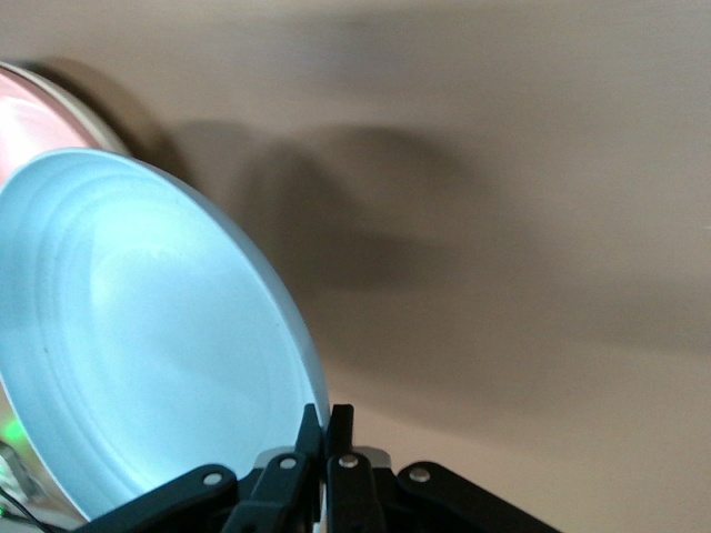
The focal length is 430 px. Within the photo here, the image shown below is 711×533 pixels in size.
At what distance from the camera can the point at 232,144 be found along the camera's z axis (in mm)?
251

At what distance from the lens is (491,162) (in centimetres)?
20.0

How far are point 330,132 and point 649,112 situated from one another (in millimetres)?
141

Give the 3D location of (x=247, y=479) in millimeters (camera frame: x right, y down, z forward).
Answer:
(-31, 58, 118)

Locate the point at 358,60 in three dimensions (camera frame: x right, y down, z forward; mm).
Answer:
(0, -98, 201)

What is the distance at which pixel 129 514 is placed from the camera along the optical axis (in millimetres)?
95

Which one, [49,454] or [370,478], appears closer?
[370,478]

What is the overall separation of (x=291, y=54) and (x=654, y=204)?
180 mm

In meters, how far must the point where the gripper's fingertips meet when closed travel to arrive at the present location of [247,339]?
0.051

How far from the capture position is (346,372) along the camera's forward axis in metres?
0.309

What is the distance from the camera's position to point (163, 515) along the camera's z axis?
0.094 m

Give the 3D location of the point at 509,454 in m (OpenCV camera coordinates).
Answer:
(0.102, 0.125, 0.287)

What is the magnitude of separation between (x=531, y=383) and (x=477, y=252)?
90 mm

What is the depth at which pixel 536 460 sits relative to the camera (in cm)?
28.0

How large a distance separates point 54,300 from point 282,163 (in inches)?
5.37

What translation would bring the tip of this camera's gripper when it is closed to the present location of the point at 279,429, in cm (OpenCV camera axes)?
(-2.4, 1.1, 2.3)

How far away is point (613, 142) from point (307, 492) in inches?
6.93

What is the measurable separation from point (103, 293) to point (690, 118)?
10.44 inches

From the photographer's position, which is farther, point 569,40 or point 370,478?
point 569,40

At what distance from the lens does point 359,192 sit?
0.767ft

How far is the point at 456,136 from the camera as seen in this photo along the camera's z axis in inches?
7.90

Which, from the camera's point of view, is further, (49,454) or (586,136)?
(49,454)

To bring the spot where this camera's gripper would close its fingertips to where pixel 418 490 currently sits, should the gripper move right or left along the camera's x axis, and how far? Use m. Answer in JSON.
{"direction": "right", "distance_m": 0.025}

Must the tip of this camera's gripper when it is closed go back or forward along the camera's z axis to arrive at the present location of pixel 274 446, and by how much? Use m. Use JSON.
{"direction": "forward", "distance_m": 0.026}

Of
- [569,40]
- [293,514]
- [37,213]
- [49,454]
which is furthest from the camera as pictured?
[49,454]

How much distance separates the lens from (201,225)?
0.557 feet

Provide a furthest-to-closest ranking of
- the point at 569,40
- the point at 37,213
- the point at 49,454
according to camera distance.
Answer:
1. the point at 49,454
2. the point at 37,213
3. the point at 569,40
